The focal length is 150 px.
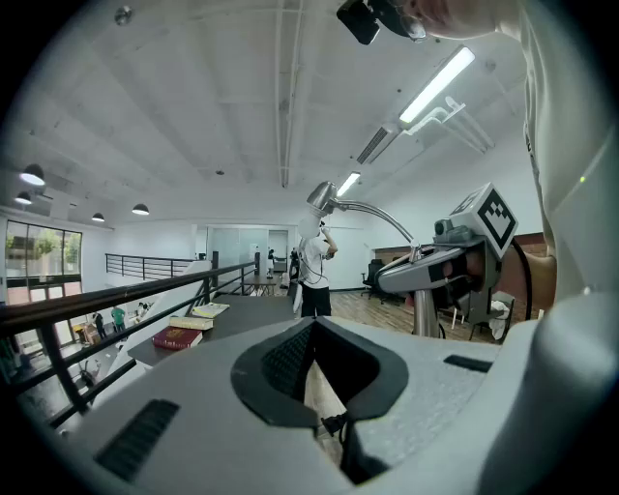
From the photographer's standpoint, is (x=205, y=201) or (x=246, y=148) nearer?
(x=246, y=148)

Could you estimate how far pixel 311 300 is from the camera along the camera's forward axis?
1.880m

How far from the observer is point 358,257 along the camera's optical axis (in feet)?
15.936

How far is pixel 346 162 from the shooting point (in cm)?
322.7

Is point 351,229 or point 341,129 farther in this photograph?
point 351,229

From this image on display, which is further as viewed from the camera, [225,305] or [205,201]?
[205,201]

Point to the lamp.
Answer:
[373, 208]

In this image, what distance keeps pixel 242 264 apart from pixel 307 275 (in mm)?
1493

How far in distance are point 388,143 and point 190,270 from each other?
15.391 feet

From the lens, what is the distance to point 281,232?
5959 millimetres

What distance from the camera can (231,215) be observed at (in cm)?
436.0

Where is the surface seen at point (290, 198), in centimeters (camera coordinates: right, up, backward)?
(-63.8, 157.7, -461.3)

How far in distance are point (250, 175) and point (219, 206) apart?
4.888 ft

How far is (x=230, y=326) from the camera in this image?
2.632 ft

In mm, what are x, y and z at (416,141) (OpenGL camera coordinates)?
(1581, 1570, -1605)

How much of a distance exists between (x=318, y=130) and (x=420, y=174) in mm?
2422

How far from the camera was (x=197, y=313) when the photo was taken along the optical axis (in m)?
0.869

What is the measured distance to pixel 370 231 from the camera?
193.57 inches
